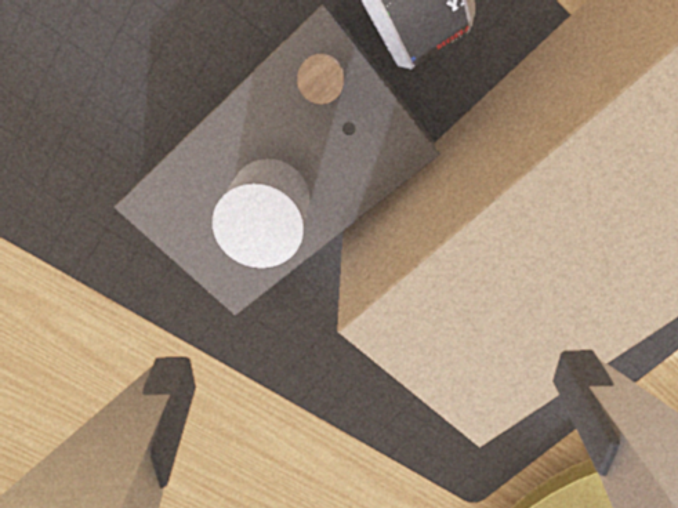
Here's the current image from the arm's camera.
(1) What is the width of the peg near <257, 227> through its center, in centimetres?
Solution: 3.8 cm
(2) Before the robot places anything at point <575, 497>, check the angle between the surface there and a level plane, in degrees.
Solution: 0°
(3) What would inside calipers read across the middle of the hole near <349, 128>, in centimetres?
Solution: 0.6 cm
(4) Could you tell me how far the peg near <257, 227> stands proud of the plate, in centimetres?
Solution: 3.8 cm
